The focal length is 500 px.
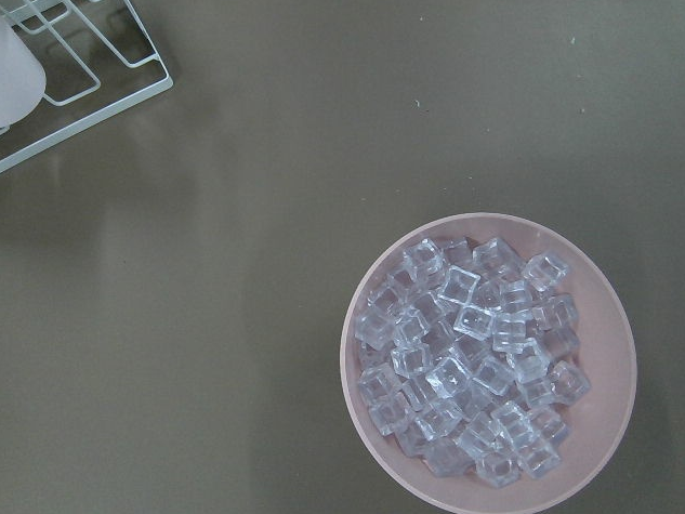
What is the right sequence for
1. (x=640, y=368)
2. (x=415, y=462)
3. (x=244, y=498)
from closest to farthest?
(x=415, y=462)
(x=244, y=498)
(x=640, y=368)

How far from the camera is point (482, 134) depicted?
1.516 feet

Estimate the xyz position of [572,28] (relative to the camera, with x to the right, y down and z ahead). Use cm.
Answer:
(22.1, -21.9, 48.3)

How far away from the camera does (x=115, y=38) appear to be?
1.523 ft

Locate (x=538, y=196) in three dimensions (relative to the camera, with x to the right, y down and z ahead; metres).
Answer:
(0.176, -0.055, 0.454)

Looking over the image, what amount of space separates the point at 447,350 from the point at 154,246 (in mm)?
261

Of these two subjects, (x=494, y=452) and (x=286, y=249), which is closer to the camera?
(x=494, y=452)

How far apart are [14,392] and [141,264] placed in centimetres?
14.4

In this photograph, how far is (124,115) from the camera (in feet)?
1.495

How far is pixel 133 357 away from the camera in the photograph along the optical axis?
1.375 feet

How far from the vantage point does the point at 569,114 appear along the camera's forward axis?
468 mm

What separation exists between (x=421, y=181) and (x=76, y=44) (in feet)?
1.114

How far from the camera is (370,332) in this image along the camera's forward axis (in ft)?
1.167

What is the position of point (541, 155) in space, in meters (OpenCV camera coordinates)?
(0.182, -0.093, 0.460)

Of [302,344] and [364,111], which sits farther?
[364,111]

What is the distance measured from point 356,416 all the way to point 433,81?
1.026 ft

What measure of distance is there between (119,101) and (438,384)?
36.2cm

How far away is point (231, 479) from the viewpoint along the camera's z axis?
0.405 meters

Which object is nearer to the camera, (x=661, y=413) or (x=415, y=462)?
(x=415, y=462)

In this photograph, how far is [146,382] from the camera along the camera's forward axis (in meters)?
0.416

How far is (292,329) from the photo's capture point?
0.427 meters

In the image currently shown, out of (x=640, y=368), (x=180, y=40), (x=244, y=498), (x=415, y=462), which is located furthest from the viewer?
(x=180, y=40)
